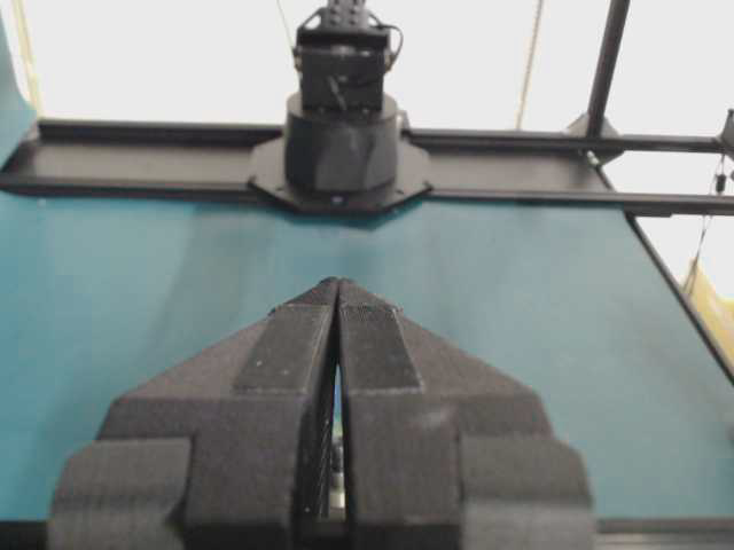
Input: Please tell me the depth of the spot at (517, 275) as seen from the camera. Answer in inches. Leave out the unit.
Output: 25.7
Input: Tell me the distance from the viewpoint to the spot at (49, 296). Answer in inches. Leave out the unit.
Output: 24.5
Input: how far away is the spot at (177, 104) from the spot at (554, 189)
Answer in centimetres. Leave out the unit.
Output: 93.3
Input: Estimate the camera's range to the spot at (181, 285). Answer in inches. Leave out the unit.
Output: 24.9
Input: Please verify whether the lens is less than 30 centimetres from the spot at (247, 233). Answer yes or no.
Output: No.
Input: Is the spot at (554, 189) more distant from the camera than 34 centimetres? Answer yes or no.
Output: Yes.
